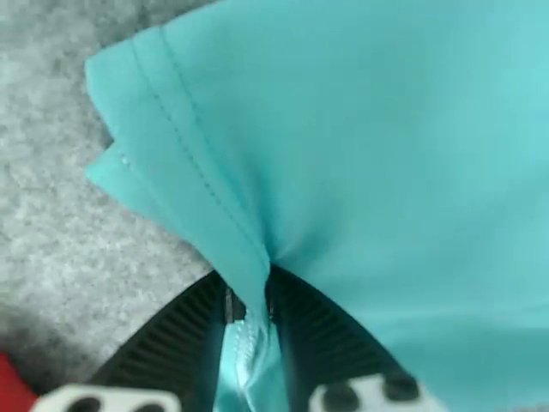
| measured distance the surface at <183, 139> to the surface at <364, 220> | 2.1 inches |
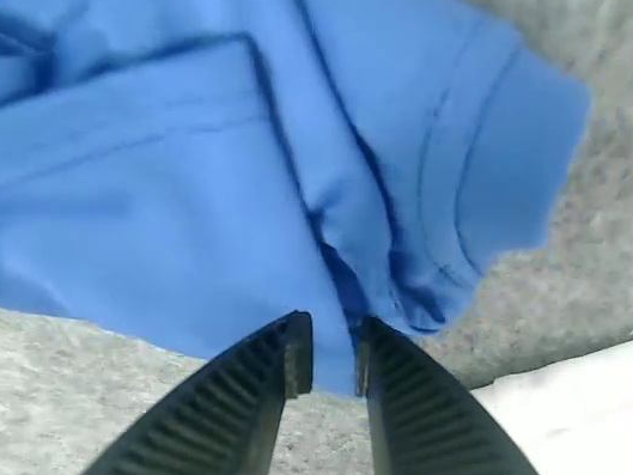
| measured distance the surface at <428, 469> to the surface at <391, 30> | 3.6 inches |
